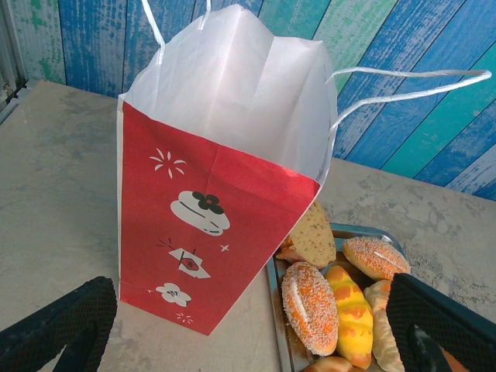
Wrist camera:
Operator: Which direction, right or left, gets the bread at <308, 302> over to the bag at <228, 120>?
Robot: left
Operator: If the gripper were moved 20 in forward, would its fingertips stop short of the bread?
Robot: no
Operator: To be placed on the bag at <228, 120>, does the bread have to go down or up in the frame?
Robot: up
